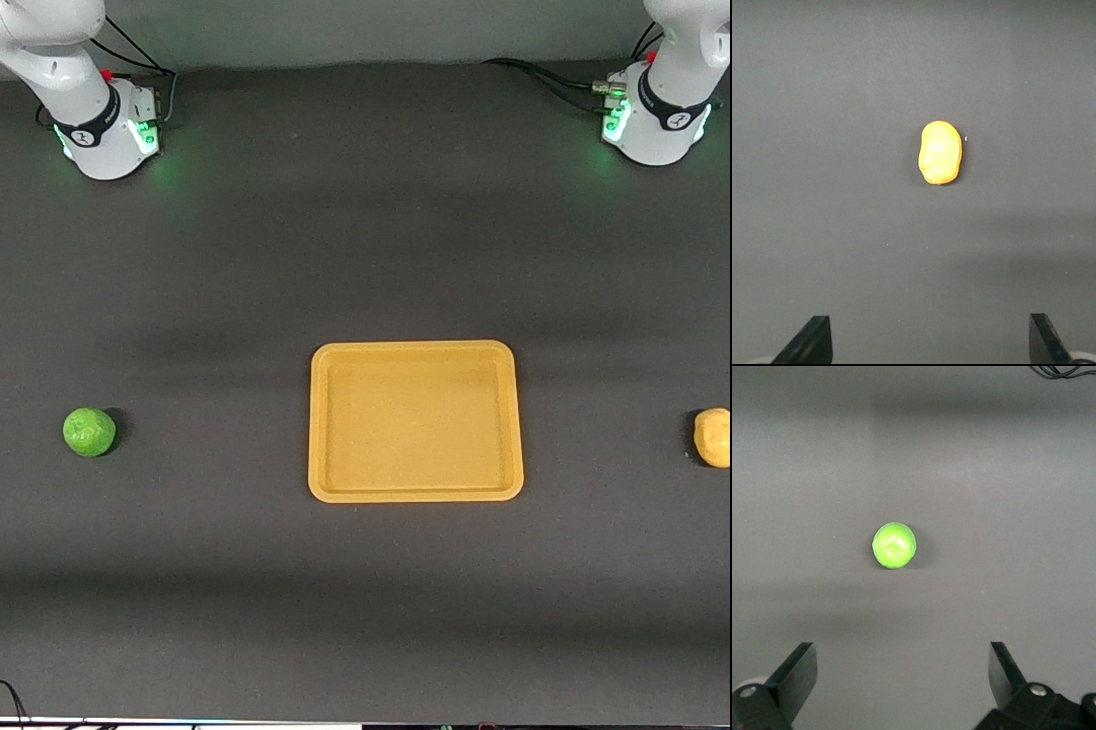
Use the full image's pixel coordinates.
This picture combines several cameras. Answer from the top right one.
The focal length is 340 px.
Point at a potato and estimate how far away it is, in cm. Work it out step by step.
Pixel: (939, 152)
Endpoints: (936, 185), (945, 121)
Size in the image = √((945 − 936)² + (185 − 121)²) = 65 px
True size ≈ 9.6 cm
Depth = focal length × true size / size in the image = 340 × 9.6 / 65 = 50.2 cm
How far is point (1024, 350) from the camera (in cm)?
61.1
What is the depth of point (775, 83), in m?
0.52
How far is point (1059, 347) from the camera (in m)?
0.12
